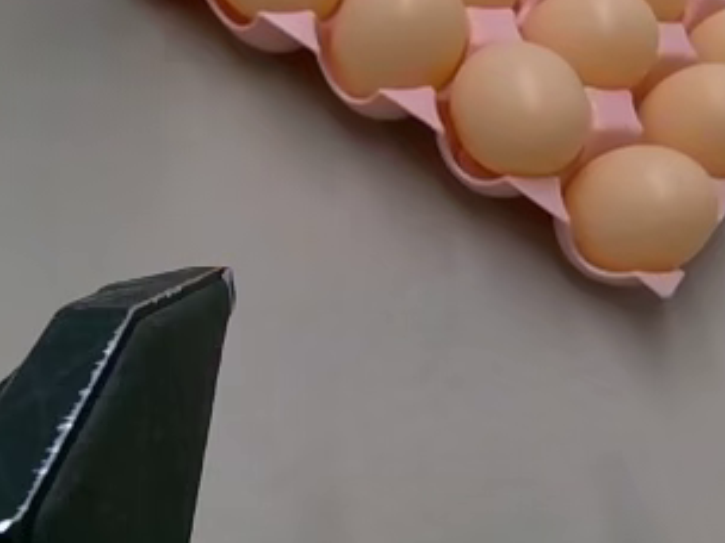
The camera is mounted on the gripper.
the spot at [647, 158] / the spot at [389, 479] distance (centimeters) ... 11.8
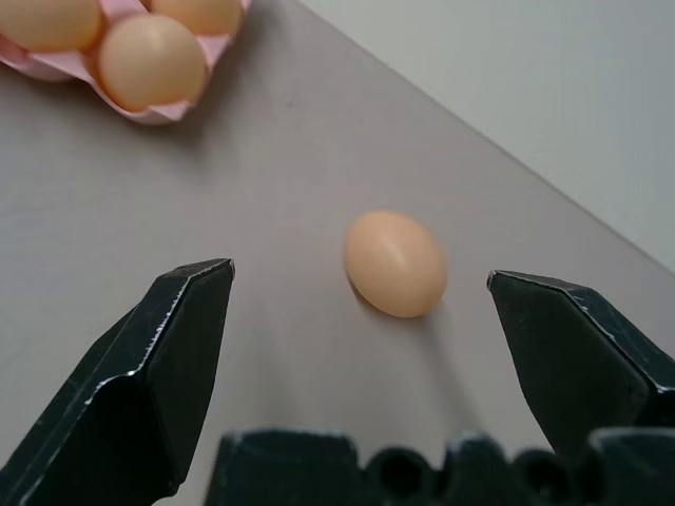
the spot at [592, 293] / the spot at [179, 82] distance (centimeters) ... 16.5
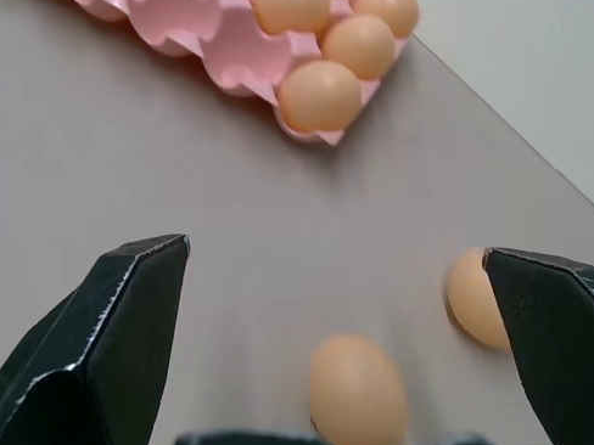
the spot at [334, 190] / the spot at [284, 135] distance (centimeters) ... 4.4
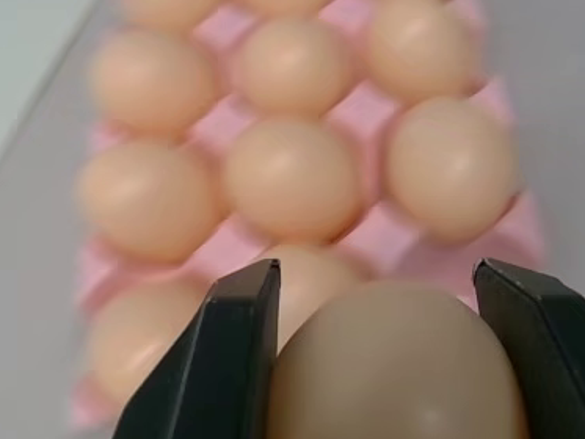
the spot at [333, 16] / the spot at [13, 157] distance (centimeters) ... 13.8
